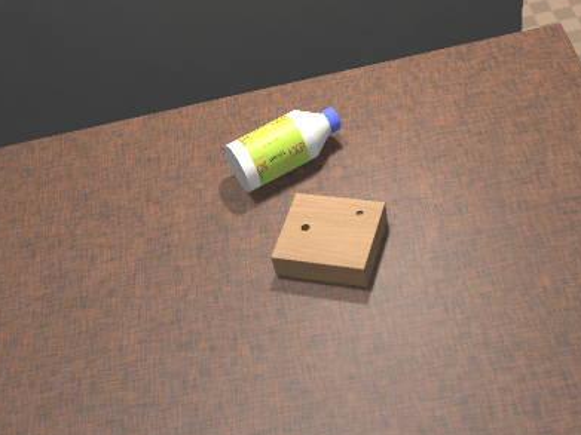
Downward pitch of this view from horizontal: 47°
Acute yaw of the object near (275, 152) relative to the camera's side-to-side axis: 29°
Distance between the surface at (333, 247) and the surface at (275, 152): 15.5 cm
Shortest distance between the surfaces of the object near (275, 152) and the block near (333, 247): 4.8 cm
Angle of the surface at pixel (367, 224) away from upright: 89°
